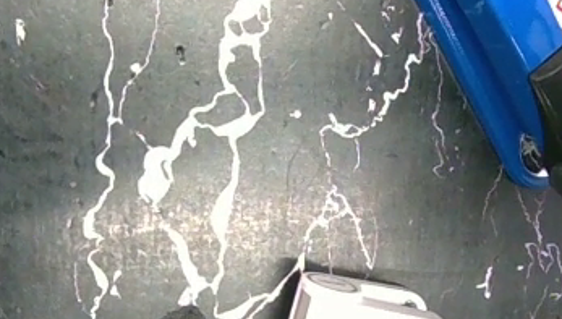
The spot at (193, 115) lies at roughly 26.5 cm from the camera.
The spot at (125, 216) lies at roughly 26.4 cm from the camera.
The spot at (125, 216) and the spot at (434, 65) sit about 13.7 cm from each other.
The scene depth at the spot at (187, 60) is 26.1 cm.
The spot at (227, 269) has a depth from the camera of 27.9 cm.
